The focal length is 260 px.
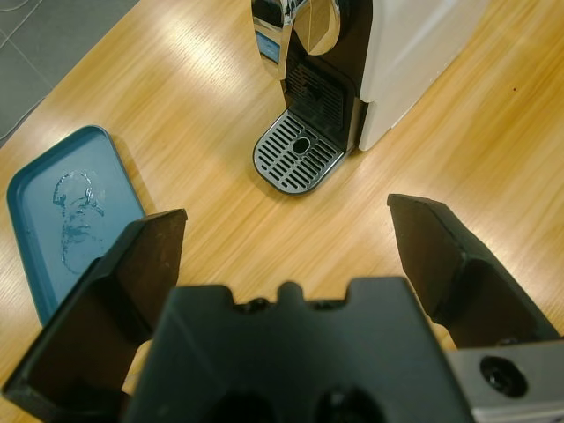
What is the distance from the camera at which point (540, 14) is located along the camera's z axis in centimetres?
29.3

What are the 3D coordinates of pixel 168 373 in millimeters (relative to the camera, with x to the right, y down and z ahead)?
(-20, 24, 44)

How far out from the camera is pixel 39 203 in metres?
0.346

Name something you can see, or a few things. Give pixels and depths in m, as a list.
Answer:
- blue tray (66, 217): 0.335 m

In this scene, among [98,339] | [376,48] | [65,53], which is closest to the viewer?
[98,339]

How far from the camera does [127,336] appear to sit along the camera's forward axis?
8.1 centimetres

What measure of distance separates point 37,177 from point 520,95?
23.98 inches

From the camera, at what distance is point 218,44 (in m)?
0.351

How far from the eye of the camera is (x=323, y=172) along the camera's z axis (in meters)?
0.271

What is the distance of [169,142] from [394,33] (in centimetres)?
28.5

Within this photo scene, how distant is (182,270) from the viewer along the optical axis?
301 millimetres

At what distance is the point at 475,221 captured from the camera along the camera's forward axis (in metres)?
0.265

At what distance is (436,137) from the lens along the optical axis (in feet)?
0.938

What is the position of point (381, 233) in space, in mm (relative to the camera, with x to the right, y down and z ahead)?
(98, 5, 276)

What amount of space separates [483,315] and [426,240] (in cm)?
2.8

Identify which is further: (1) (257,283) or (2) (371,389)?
(1) (257,283)

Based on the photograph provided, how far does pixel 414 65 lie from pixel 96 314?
0.250m

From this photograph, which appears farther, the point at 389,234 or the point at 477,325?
the point at 389,234
